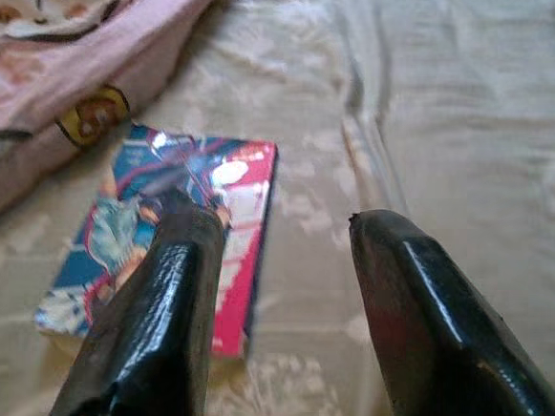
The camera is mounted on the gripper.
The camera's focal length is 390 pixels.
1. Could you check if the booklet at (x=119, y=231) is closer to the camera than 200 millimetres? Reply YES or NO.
NO
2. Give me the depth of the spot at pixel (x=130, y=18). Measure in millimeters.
438 millimetres
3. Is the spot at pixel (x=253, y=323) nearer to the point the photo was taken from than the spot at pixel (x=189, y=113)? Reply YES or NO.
YES
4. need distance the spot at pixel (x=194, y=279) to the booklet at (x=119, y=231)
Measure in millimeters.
282 millimetres
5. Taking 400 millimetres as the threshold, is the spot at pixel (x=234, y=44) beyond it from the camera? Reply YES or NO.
YES
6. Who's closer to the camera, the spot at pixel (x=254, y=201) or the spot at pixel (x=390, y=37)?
The spot at pixel (x=254, y=201)
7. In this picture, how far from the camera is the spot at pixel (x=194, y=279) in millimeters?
65 millimetres
